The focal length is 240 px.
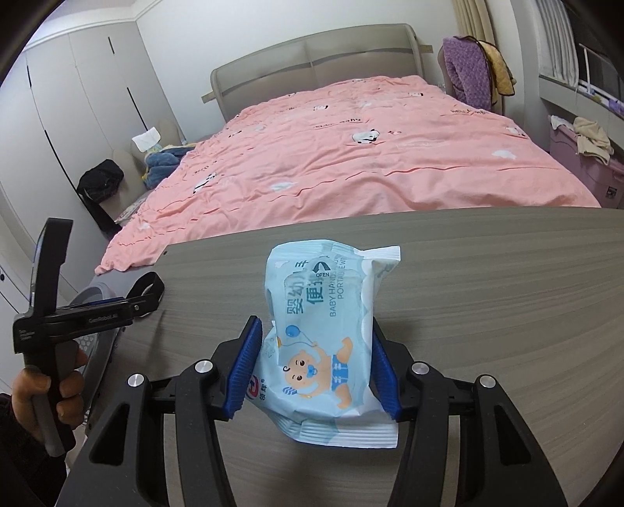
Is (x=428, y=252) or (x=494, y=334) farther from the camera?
(x=428, y=252)

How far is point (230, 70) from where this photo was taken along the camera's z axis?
1592 millimetres

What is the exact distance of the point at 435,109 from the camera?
29.45 inches

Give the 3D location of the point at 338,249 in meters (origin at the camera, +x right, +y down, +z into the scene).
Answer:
(0.012, -0.005, 0.112)

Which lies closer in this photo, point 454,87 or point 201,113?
point 454,87

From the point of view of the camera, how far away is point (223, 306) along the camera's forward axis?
0.210 meters

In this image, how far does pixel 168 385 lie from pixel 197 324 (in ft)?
0.479

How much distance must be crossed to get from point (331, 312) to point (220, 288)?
164mm

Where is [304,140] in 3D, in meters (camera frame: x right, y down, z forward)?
(-0.028, -0.411, 0.741)

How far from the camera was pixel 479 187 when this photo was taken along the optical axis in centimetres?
35.8

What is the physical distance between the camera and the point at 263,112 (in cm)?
155.4

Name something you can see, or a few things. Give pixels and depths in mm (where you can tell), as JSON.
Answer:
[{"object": "light blue baby wipes pack", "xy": [323, 331], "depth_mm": 98}, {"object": "band", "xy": [146, 286]}, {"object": "pink storage box", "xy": [585, 175]}, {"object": "grey wooden table", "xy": [487, 312], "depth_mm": 137}]

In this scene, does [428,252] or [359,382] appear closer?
[359,382]

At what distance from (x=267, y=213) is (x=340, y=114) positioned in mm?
759

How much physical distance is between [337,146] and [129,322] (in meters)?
0.660

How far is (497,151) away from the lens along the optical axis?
1.431ft

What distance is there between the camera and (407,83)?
126.7 centimetres

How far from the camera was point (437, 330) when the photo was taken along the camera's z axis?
14.3 centimetres
